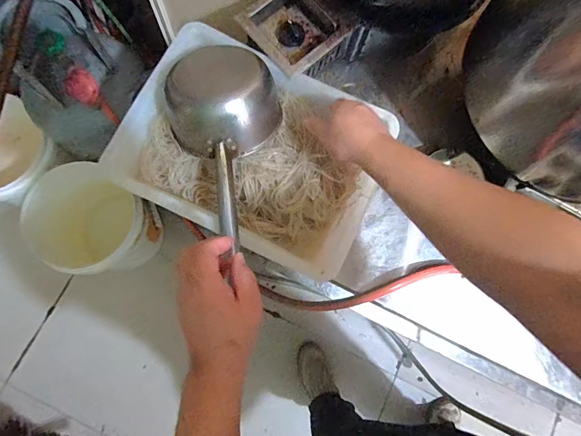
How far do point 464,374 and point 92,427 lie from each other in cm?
131.8

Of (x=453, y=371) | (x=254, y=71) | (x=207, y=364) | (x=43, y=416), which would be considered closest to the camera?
(x=207, y=364)

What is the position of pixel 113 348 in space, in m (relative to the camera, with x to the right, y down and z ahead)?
(-0.620, 0.457, 1.299)

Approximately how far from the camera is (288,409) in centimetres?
131.6

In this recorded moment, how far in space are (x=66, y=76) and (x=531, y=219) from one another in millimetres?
970

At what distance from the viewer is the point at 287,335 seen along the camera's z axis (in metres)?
1.382

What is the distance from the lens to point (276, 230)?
554 mm

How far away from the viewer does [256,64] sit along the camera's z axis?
506 millimetres

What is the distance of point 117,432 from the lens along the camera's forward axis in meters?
1.244

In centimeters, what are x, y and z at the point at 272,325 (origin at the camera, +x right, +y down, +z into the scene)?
(-6.8, 40.2, 138.6)

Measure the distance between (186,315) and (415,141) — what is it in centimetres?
51.9

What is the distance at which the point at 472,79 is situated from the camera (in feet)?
2.082

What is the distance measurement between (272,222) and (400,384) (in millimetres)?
1074

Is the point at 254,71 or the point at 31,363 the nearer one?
the point at 254,71

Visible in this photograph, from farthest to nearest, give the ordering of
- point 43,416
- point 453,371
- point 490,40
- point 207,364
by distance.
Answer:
point 453,371
point 43,416
point 490,40
point 207,364

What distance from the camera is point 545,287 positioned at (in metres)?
0.298

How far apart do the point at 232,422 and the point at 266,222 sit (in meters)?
0.273

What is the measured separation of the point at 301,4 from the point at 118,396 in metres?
1.308

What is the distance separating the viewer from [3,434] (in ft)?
3.910

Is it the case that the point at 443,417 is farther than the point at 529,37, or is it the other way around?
the point at 443,417

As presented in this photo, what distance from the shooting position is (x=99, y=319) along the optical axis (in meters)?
1.301

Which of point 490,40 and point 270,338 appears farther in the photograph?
point 270,338

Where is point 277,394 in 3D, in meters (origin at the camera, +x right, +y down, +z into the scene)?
(-0.047, 0.634, 1.335)
